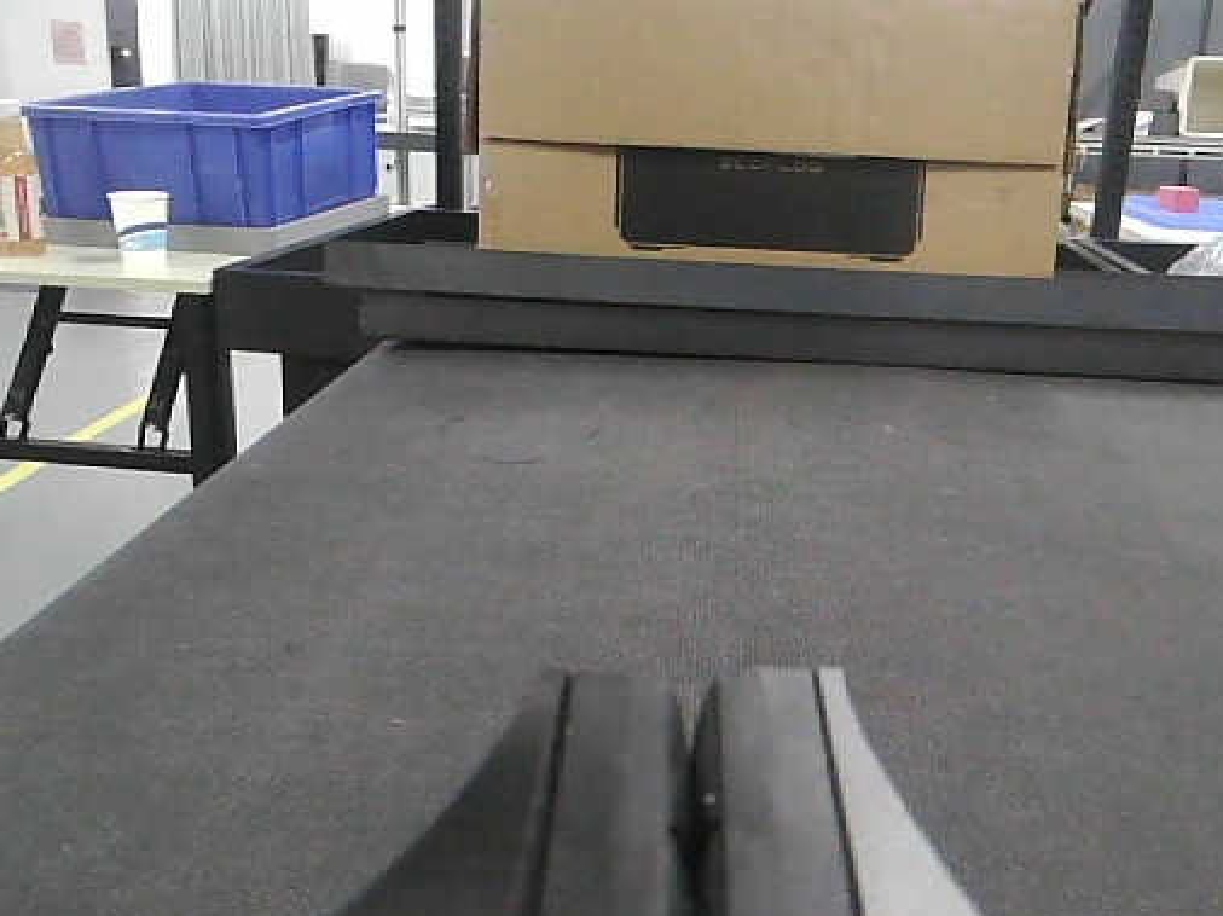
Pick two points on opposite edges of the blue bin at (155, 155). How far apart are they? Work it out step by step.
Actual size ≈ 49.0 cm
Endpoints: (35, 155), (378, 155)
Apparent size = 378 - 35 = 343 px
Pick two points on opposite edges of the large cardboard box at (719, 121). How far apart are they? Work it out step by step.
Actual size ≈ 46.4 cm
Endpoints: (476, 111), (1068, 137)
Apparent size = sqrt((1068 - 476)^2 + (137 - 111)^2) = 593 px
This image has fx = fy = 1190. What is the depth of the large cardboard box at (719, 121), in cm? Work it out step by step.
Depth = focal length * actual size / apparent size = 1190 * 46.4 / 593 = 93.1 cm
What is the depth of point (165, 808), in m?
0.379
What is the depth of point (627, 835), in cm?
8.9
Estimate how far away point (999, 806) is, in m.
0.393
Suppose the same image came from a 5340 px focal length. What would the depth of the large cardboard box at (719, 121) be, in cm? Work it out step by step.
Depth = focal length * actual size / apparent size = 5340 * 46.4 / 593 = 417.8 cm
